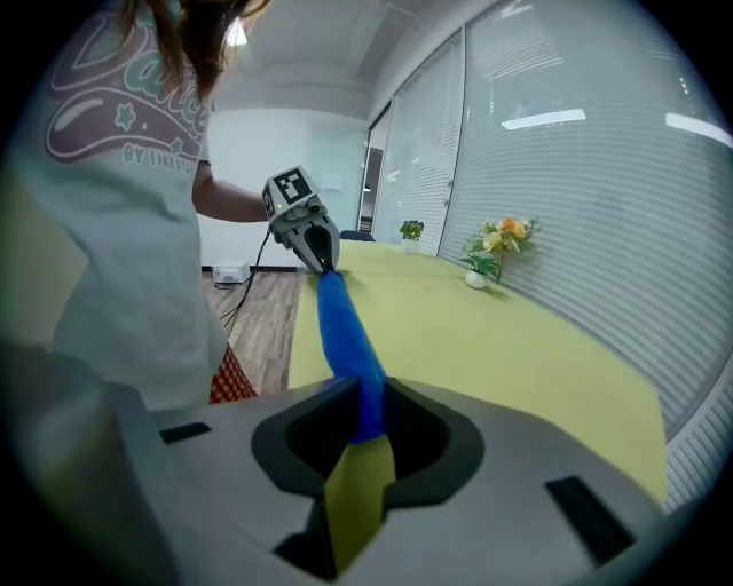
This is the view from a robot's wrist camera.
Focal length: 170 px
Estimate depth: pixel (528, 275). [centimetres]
43
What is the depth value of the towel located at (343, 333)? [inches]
6
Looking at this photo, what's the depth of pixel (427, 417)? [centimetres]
6
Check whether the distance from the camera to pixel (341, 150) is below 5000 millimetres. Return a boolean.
true
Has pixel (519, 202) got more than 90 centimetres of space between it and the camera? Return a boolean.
false
